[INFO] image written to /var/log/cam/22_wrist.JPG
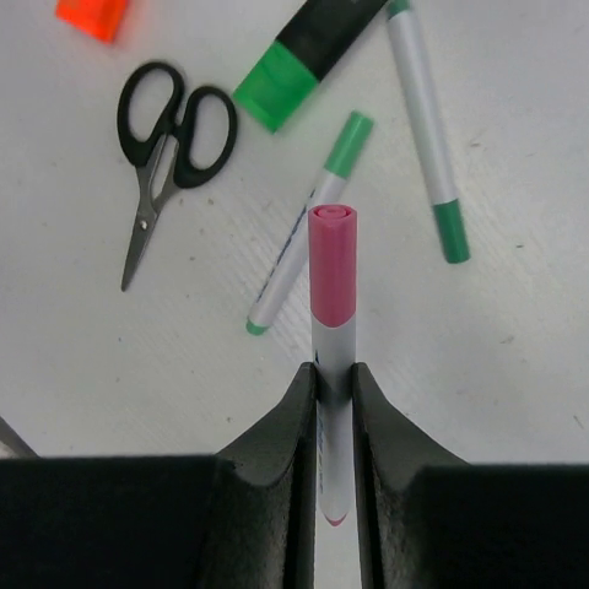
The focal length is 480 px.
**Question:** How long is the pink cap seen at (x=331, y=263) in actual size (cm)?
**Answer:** 3.3

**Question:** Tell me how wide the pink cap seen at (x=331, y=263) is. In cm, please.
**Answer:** 1.2

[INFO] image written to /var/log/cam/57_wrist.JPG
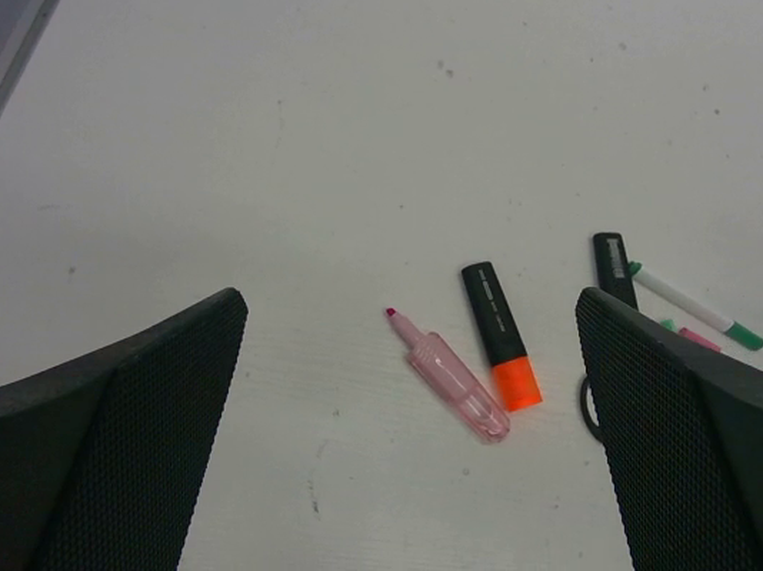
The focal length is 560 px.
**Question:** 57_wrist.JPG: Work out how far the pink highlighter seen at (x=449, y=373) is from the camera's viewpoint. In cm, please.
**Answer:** 36.7

